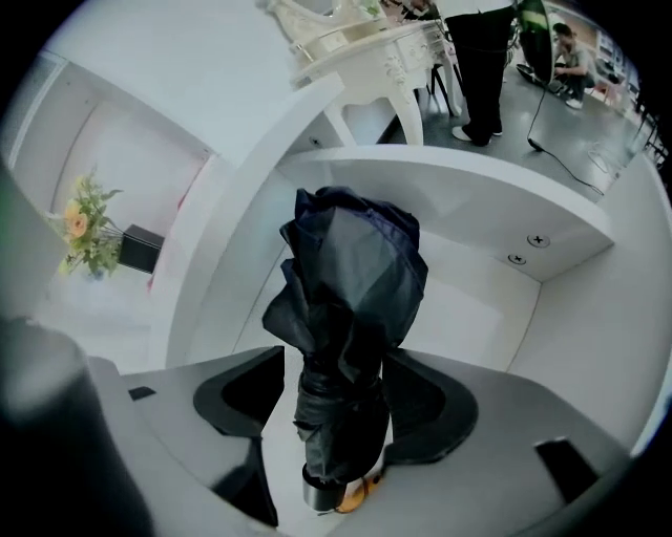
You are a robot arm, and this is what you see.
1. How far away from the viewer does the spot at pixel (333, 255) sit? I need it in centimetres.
8.0 cm
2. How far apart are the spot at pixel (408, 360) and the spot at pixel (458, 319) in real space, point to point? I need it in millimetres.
73 mm
